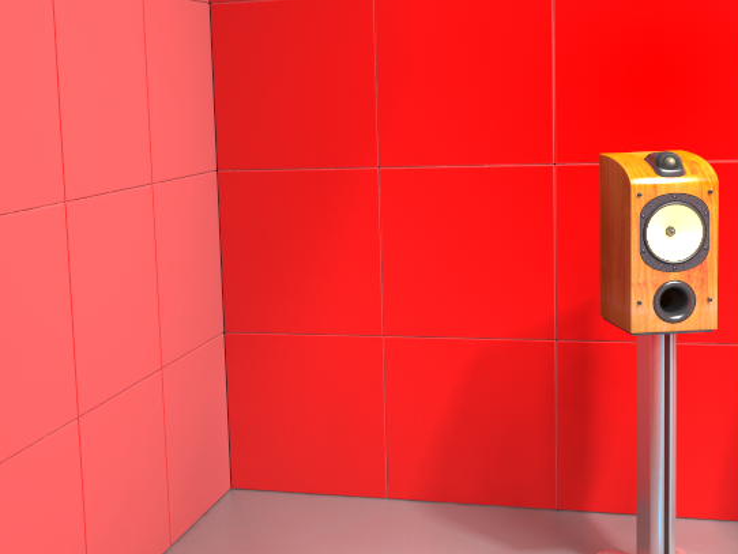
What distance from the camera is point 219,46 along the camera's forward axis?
357cm

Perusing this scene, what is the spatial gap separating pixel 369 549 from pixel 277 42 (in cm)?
147

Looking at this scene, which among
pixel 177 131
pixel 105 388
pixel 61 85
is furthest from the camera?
pixel 177 131

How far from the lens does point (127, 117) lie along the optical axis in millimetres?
2991

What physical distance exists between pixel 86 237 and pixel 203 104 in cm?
87

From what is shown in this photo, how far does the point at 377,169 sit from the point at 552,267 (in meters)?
0.57

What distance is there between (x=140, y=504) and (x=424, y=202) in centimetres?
117

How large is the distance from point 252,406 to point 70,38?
1437mm

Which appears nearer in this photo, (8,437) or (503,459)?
(8,437)

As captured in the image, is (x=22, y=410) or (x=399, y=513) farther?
(x=399, y=513)

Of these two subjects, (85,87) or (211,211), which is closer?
(85,87)

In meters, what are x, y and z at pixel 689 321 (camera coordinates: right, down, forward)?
(0.74, 0.10, 2.87)

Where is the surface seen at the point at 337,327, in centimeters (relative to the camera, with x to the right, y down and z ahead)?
(-10, 15, 362)

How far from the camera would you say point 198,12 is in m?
3.47

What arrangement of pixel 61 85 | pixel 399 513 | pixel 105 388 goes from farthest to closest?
pixel 399 513 > pixel 105 388 > pixel 61 85

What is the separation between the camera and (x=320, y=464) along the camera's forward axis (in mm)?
3703

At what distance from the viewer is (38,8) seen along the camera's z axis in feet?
8.33

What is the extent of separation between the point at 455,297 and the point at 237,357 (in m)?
0.70

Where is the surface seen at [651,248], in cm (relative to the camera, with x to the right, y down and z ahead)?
(64, -7, 283)

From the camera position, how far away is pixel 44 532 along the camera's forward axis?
8.51 feet

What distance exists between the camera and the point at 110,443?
2919 millimetres

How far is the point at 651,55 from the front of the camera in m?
3.31

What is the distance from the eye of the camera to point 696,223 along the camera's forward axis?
284cm
